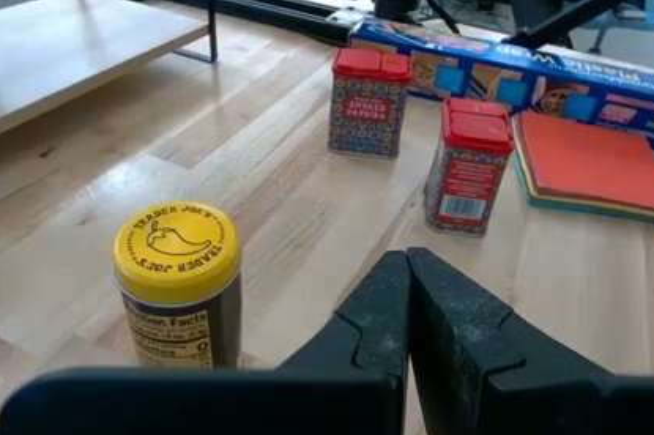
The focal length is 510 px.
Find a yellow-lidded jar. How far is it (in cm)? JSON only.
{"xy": [177, 252], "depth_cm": 19.8}
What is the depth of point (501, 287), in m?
0.350
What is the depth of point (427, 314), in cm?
8.3
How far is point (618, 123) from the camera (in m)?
0.522
